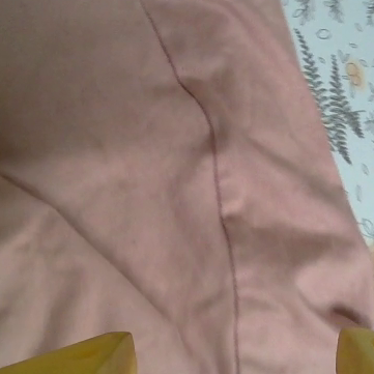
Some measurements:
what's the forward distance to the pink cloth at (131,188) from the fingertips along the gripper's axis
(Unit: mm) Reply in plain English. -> In the pointing direction, the distance still to close between the jaws and the pink cloth at (131,188) is 67 millimeters.
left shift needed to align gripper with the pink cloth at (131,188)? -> Yep
